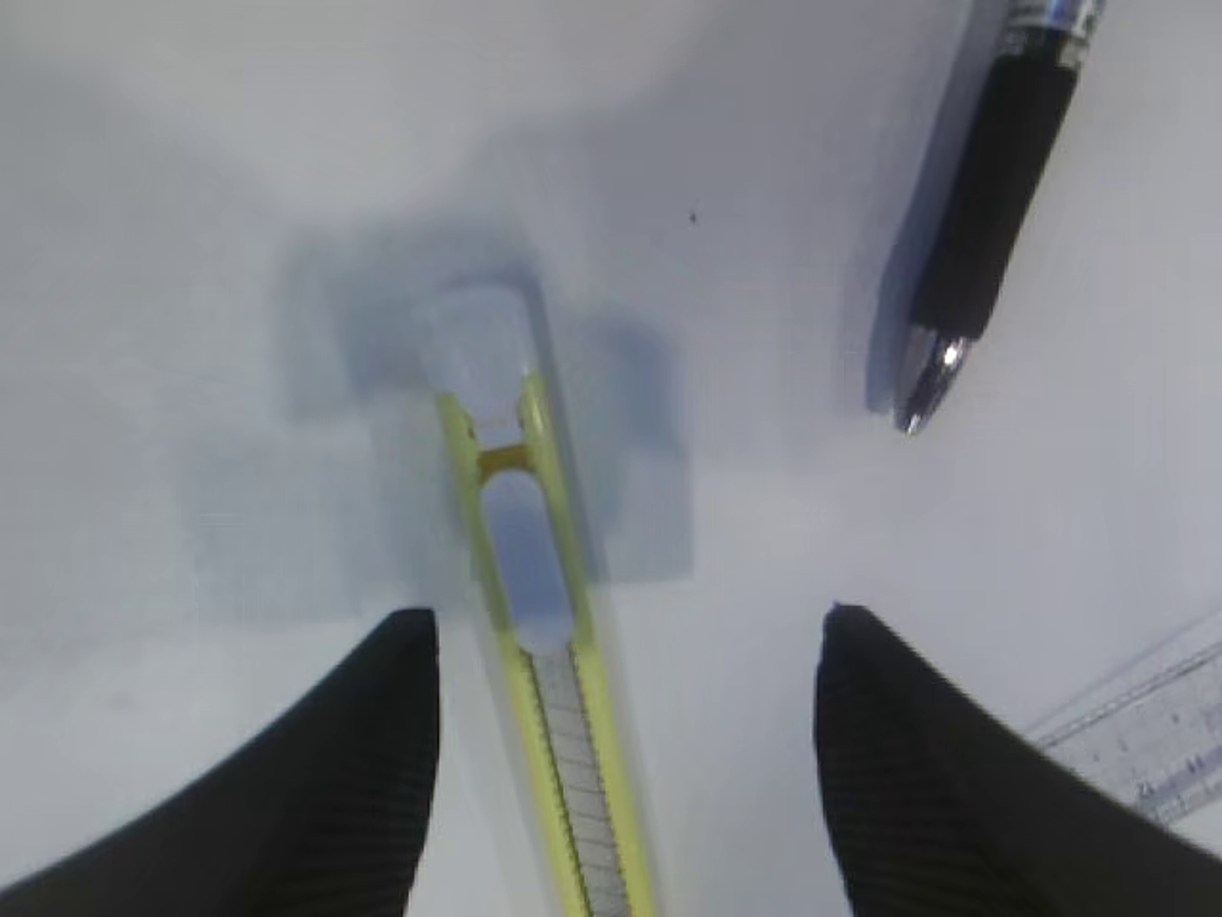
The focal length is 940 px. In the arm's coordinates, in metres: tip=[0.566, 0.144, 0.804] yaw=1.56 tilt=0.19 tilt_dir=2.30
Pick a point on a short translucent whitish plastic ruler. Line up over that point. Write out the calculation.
Short translucent whitish plastic ruler: at (1138, 736)
Spot straight below the gripper: (601, 582)
Gap right in the picture: about 0.097 m
Gap up in the picture: about -0.034 m
Picture right, in the arm's axes = (cos(yaw), sin(yaw)) = (cos(1.56), sin(1.56)) = (0.011, 1.000)
Picture up, in the arm's axes = (-sin(yaw), cos(yaw)) = (-1.000, 0.011)
Move = gap right * picture right + gap up * picture up = 0.097 * (0.011, 1.000) + (-0.034) * (-1.000, 0.011) = (0.035, 0.097) m
Target = tip + move = (0.566, 0.144) + (0.035, 0.097) = (0.601, 0.241) m
Distance to move = sqrt(0.035^2 + 0.097^2) = 0.103 m
Lined up before the move (within 0.02 m)? 0.103 >= 0.02, so no
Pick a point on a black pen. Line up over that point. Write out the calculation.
Black pen: at (1033, 77)
Spot straight below the gripper: (601, 582)
Gap right in the picture: about 0.058 m
Gap up in the picture: about 0.076 m
Picture right, in the arm's axes = (cos(yaw), sin(yaw)) = (cos(1.56), sin(1.56)) = (0.011, 1.000)
Picture up, in the arm's axes = (-sin(yaw), cos(yaw)) = (-1.000, 0.011)
Move = gap right * picture right + gap up * picture up = 0.058 * (0.011, 1.000) + 0.076 * (-1.000, 0.011) = (-0.075, 0.059) m
Target = tip + move = (0.566, 0.144) + (-0.075, 0.059) = (0.491, 0.203) m
Distance to move = sqrt((-0.075)^2 + 0.059^2) = 0.095 m
Lined up before the move (within 0.02 m)? 0.095 >= 0.02, so no
